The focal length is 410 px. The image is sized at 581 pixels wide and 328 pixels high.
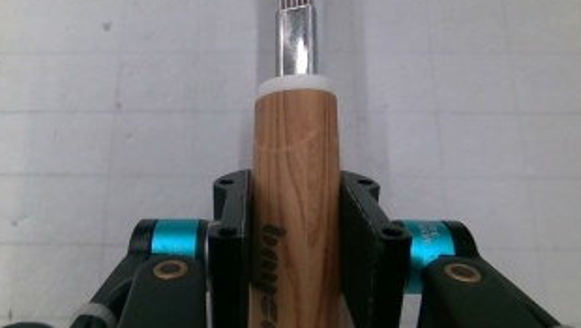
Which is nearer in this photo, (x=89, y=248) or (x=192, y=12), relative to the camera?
(x=89, y=248)

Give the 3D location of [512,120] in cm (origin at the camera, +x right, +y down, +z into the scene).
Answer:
(6.4, -1.2, 12.5)

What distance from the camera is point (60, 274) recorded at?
10.4 centimetres

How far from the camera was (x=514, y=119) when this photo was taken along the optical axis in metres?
0.126

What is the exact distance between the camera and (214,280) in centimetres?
7.0

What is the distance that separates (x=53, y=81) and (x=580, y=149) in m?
0.156

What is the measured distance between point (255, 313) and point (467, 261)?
0.133 ft

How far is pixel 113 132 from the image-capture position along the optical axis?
0.115m

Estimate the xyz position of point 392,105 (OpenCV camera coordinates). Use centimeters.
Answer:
(3.0, -1.7, 12.4)

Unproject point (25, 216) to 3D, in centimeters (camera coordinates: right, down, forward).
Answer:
(-7.5, 1.5, 10.7)

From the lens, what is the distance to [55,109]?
116mm

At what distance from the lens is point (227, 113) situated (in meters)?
0.120

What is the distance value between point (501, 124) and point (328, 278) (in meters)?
0.077

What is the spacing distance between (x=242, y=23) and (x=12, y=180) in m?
0.083

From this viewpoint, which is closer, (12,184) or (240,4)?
(12,184)

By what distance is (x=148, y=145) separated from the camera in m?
0.115

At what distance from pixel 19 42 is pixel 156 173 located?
0.203 ft

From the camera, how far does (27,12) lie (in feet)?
0.405

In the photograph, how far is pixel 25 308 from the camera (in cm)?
10.1

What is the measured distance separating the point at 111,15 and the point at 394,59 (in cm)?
8.9

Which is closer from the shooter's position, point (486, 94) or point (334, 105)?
point (334, 105)
